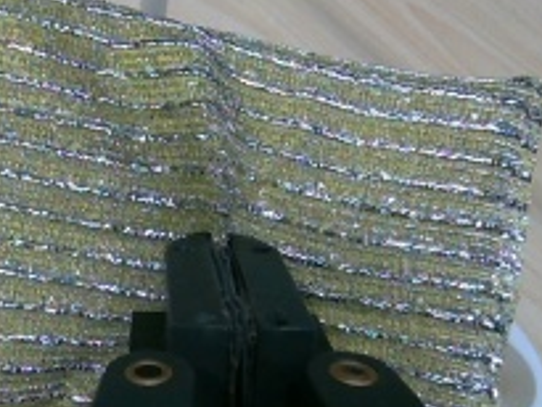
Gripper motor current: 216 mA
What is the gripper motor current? 216 mA
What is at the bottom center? It is a dark gripper with two jaws.
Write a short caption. A robot gripper at a striped, glittery cloth.
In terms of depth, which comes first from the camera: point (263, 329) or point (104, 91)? Point (263, 329).
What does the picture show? A dark gripper with its jaws together is at a yellowish-green cloth with shiny silvery stripes, above a light wood-look surface.
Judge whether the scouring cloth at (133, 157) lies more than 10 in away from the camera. No.
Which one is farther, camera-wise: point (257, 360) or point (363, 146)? Point (363, 146).
